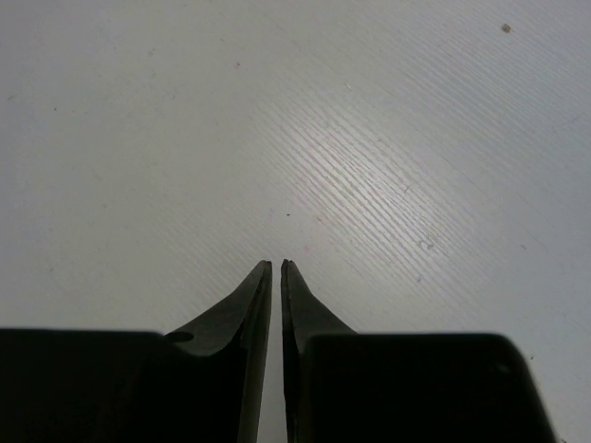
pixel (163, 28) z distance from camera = 29 centimetres.
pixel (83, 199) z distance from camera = 28 centimetres.
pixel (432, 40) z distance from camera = 26 centimetres.
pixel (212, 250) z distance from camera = 26 centimetres.
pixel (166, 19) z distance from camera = 29 centimetres.
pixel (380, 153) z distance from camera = 25 centimetres.
